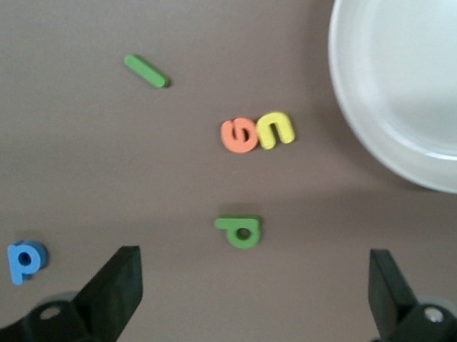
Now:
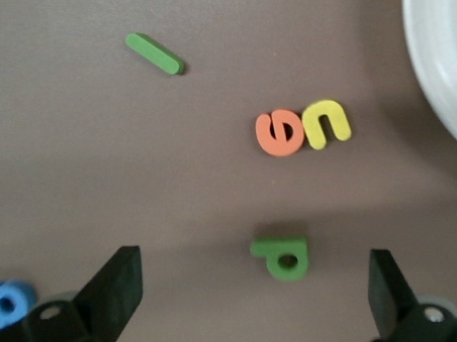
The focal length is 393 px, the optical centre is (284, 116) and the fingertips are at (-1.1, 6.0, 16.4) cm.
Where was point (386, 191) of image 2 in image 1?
[319, 182]
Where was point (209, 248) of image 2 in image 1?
[183, 221]
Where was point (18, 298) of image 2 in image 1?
[34, 254]
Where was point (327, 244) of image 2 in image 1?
[273, 221]
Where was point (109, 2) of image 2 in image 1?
[112, 29]
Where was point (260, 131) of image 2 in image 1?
[224, 133]
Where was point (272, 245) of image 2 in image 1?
[231, 221]
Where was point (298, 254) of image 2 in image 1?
[252, 228]
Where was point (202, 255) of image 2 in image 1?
[178, 226]
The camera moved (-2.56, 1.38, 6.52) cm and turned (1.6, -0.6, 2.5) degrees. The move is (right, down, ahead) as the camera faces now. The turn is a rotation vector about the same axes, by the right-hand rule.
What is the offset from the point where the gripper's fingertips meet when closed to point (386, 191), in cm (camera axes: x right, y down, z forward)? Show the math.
In image 1: (319, 182)
Lens distortion: small
Without the rotation = (319, 182) rotated by (-1.6, 0.6, -2.5) degrees = (326, 192)
Parallax in x = 326 - 386 = -60 px
Pixels from centre = 326 - 284 = 42 px
Depth = (focal length · move right - pixels from centre · move ahead) / parallax = (393 · (-2.56) - 42 · 6.52) / (-60) = (-1006.08 - 273.84) / (-60) = -1279.92 / (-60) = 21.3 cm
Right of the camera = (x - centre x) · depth / focal length = (386 - 284) · 21.3 / 393 = 5.5 cm
Down from the camera = (y - centre y) · depth / focal length = (191 - 116) · 21.3 / 393 = 4.1 cm
Offset = (right, down, depth) - fingertips = (5.5, 4.1, 21.3) - (-1.1, 6.0, 16.4) = (6.6, -1.9, 4.9) cm
If I closed now, would that point be between the fingertips? no
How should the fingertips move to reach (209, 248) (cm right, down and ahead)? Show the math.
In image 1: (183, 221)
Lens distortion: small, but the parallax is too slight for a reliable depth
Depth by eye ≈ 23.1 cm
Right of the camera = (x - centre x) · depth / focal length = (209 - 284) · 23.1 / 393 = -4.4 cm
Down from the camera = (y - centre y) · depth / focal length = (248 - 116) · 23.1 / 393 = 7.8 cm
Offset = (right, down, depth) - fingertips = (-4.4, 7.8, 23.1) - (-1.1, 6.0, 16.4) = (-3.3, 1.8, 6.7) cm
If I closed now, would that point be between the fingertips? no
